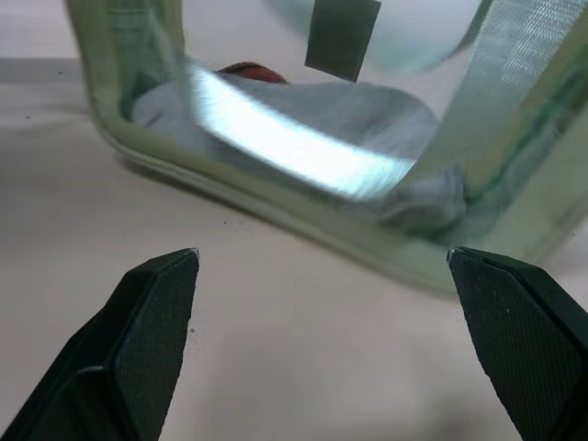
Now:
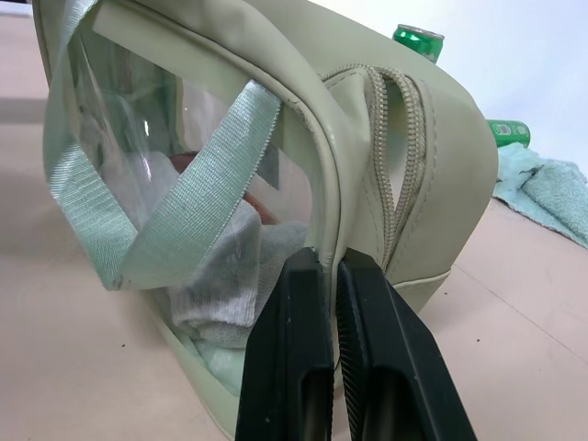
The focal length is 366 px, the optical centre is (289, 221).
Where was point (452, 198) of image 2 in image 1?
out of view
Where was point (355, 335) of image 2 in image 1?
on the gripper
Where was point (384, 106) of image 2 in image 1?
out of view
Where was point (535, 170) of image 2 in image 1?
out of view
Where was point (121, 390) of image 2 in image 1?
hidden
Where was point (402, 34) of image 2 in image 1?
out of view
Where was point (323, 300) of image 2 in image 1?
on the gripper
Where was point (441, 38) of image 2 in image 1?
out of view
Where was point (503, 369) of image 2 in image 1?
out of view
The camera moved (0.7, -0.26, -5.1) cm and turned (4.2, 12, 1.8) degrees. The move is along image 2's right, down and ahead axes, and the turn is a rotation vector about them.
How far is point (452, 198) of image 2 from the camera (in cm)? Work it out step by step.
Match in image 1: out of view, so can't triangulate
Depth ≈ 11.8 cm
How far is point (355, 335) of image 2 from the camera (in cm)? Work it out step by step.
Match in image 1: it moves with the camera, so can't triangulate
Depth ≈ 6.8 cm
